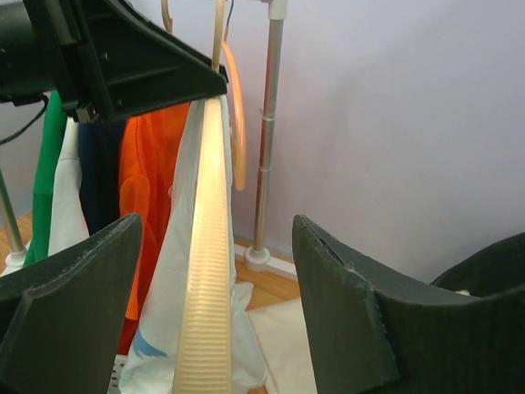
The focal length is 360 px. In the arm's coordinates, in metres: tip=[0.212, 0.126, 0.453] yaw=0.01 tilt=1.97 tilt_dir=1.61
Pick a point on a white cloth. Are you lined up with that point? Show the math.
White cloth: pixel (147, 372)
Going straight down, the gripper lands at: (214, 242)
Offset right in the picture ~ -0.073 m
Offset up in the picture ~ 0.150 m, after correcting for the viewing angle (in raw pixels, the point is below the landing spot)
Picture right, in the arm's axes = (cos(yaw), sin(yaw)) = (cos(0.01), sin(0.01)) = (1.000, 0.010)
Picture up, in the arm's axes = (-sin(yaw), cos(yaw)) = (-0.010, 1.000)
Move = offset right * picture right + offset up * picture up = -0.073 * (1.000, 0.010) + 0.150 * (-0.010, 1.000) = (-0.074, 0.149) m
Target = tip + move = (0.212, 0.126) + (-0.074, 0.149) = (0.138, 0.275) m
Length of the move = sqrt((-0.074)**2 + 0.149**2) = 0.166 m
Lined up (within 0.02 m)? 0.166 >= 0.02, so no
